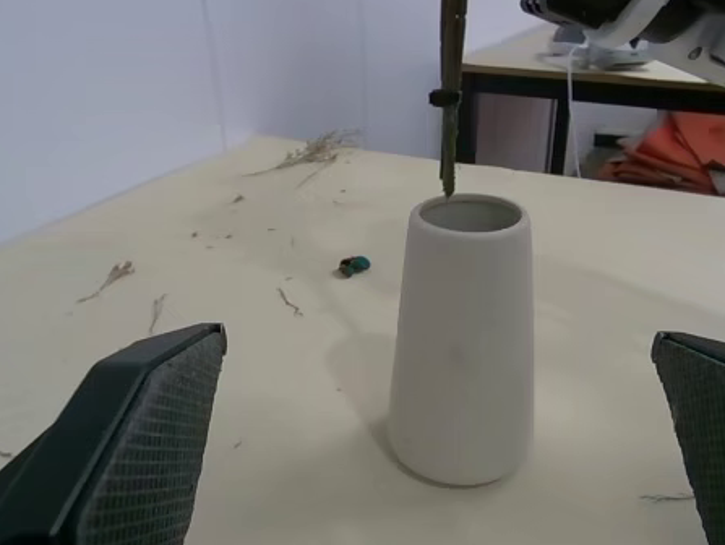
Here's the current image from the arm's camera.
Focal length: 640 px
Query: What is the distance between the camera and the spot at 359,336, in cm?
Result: ~44.2 centimeters.
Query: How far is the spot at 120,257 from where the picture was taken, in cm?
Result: ~58.4 centimeters.
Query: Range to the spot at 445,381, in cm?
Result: ~28.4 centimeters.
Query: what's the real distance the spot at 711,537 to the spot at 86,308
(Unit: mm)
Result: ~489 millimeters.
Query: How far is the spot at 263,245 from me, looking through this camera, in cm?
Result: ~59.7 centimeters.
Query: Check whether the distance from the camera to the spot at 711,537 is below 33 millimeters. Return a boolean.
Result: False
